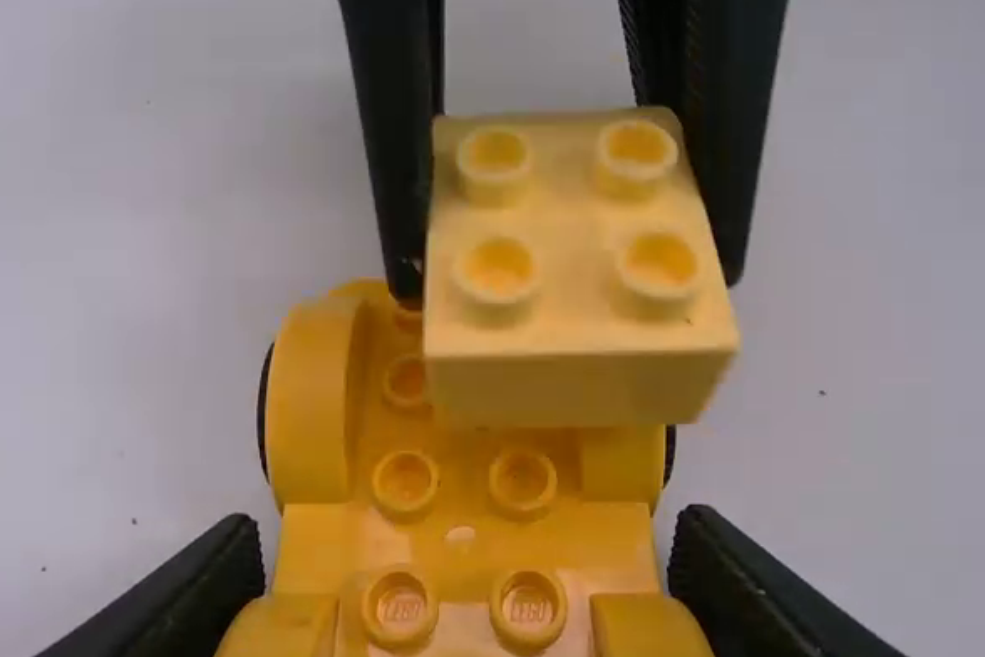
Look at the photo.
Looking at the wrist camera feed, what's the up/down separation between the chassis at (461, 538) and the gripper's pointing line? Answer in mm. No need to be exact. 6 mm up.
